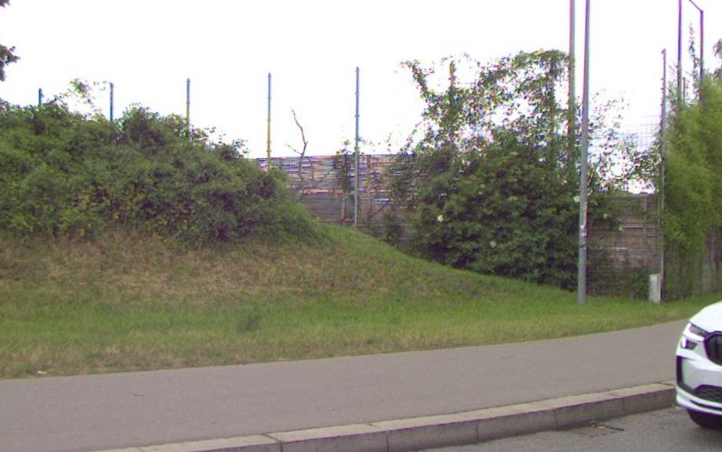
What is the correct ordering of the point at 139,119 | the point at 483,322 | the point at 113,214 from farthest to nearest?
the point at 139,119 > the point at 113,214 > the point at 483,322

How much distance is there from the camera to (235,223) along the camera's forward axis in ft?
62.2

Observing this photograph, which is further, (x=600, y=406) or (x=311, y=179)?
(x=311, y=179)

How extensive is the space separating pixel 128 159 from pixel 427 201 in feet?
25.5

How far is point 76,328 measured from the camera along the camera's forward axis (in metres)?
10.3

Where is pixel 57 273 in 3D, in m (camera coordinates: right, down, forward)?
(-5.88, 0.89, 15.50)

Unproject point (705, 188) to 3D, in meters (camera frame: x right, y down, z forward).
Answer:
(9.82, -1.04, 26.04)

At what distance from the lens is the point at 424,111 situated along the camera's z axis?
22.7m

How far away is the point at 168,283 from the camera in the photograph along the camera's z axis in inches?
640

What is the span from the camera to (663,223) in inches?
856

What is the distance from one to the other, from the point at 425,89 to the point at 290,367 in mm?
15229

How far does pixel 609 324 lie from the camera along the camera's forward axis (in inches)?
544

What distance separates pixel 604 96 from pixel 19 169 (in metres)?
14.4

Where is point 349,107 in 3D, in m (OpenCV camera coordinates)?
(-0.38, -3.11, 23.23)

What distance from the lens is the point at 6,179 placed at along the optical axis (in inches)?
665

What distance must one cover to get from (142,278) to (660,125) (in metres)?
13.3

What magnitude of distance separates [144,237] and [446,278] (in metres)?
6.89

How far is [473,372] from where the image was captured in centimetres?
875

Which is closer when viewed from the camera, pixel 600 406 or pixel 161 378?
pixel 161 378

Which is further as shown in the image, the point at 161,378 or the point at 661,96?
the point at 661,96

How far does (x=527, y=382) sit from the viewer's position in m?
8.40

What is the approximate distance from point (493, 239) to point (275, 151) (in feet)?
21.5

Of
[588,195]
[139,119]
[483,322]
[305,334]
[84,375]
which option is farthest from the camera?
[588,195]
